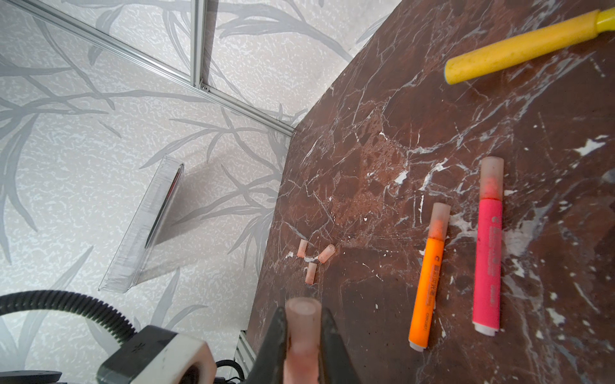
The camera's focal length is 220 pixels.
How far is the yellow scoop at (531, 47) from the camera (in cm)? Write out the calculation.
Actual size ≈ 2.1 cm
Edge pixels: (526, 33), (535, 57)
Size in pixels = √((535 − 526)² + (57 − 33)²) = 26 px
Depth = focal length × actual size ÷ size in pixels = 220 × 2.1 ÷ 26 = 17.8 cm
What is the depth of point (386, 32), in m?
0.446
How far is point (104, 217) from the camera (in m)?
0.627
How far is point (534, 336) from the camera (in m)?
0.146
